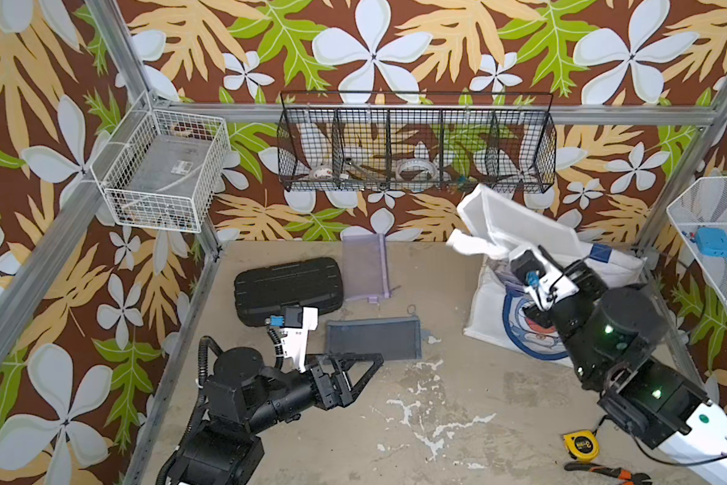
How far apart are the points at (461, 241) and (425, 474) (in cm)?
50.3
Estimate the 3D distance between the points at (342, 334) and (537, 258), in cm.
62.3
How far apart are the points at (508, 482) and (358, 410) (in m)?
0.326
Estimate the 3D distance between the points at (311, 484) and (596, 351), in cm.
60.4
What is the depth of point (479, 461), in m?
0.871
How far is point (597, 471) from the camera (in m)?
0.853
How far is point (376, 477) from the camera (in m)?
0.855
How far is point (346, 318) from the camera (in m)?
1.084
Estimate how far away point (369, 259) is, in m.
1.209
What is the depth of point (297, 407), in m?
0.596
